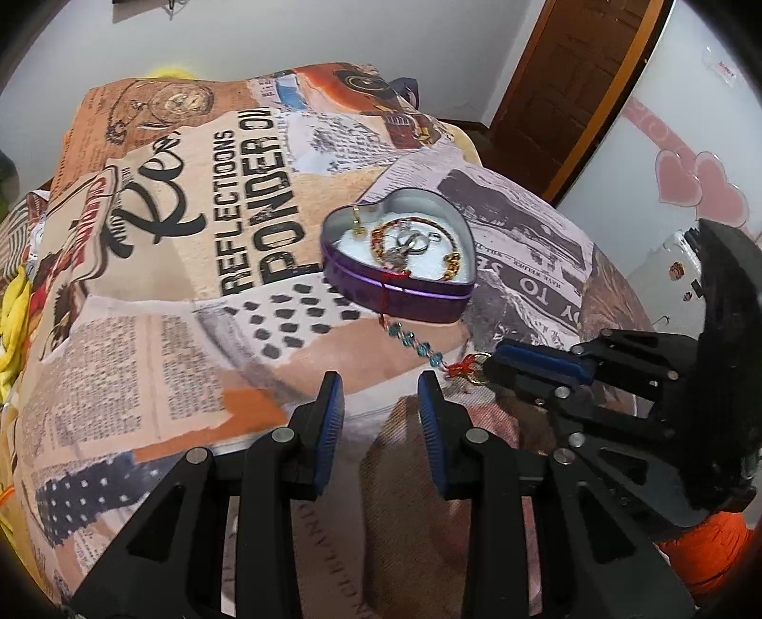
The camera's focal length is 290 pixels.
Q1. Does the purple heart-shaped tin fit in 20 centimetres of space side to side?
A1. yes

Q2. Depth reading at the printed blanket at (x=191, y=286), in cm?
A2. ~16.4 centimetres

